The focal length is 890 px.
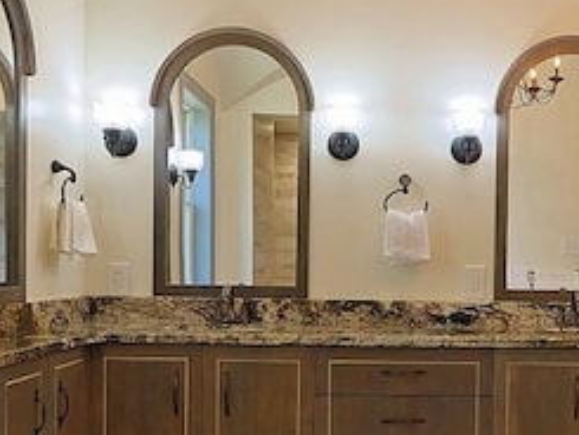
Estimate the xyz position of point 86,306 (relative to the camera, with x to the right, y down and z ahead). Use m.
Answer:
(-0.87, 0.39, 3.99)

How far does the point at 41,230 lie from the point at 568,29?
237 cm

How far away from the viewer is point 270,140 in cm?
397

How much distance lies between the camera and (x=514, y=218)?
3.82 m

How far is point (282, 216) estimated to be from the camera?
393 cm

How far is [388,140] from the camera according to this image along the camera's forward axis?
12.8 feet

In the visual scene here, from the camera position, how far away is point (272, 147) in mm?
3967

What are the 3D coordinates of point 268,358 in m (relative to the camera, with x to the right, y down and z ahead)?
(-0.08, 0.53, 3.35)

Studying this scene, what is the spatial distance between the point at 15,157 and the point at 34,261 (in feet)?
1.34

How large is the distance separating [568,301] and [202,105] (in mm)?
1837

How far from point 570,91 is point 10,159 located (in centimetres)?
231

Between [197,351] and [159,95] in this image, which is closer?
[197,351]

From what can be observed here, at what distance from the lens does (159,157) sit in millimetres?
4043

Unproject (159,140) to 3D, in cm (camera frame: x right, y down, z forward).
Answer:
(-56, -33, 404)

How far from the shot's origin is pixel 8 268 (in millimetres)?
3383

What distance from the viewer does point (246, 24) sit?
401cm

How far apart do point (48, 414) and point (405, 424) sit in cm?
126

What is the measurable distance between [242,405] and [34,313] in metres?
0.86

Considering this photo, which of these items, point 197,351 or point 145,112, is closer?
point 197,351

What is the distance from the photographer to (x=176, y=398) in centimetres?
338
